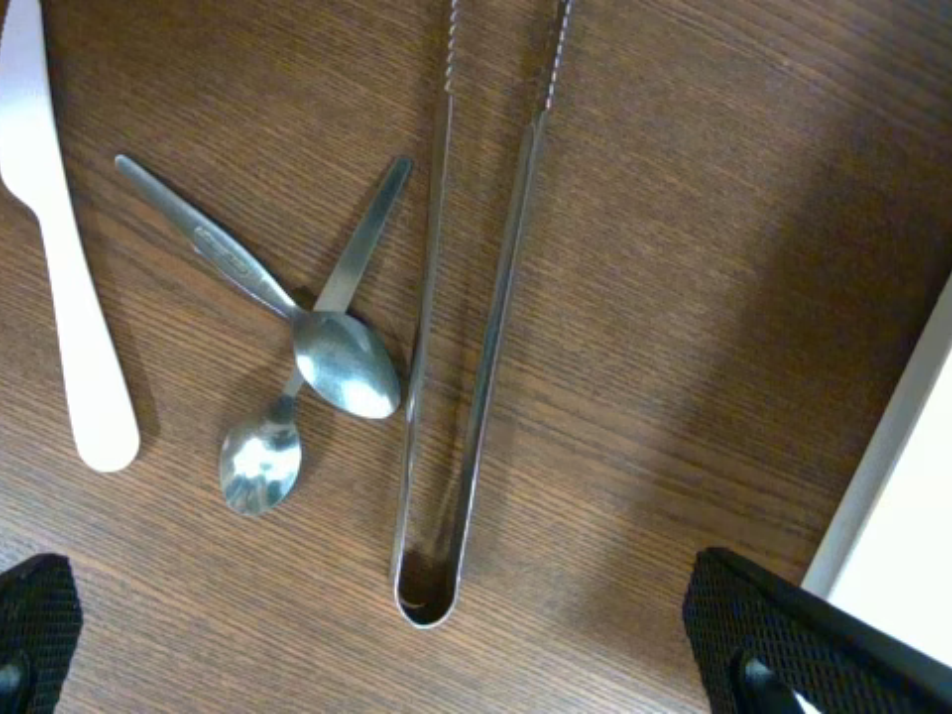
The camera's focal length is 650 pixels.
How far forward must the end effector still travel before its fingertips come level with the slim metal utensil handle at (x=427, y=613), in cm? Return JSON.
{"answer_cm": 9.5}

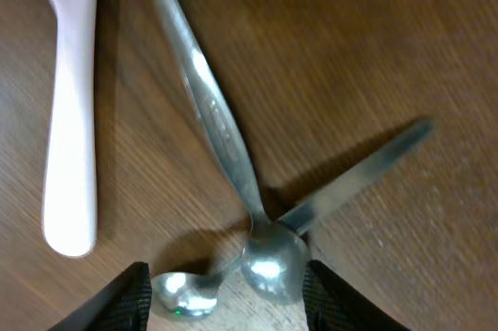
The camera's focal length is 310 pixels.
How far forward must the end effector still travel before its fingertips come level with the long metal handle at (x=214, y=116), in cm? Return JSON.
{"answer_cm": 3.7}

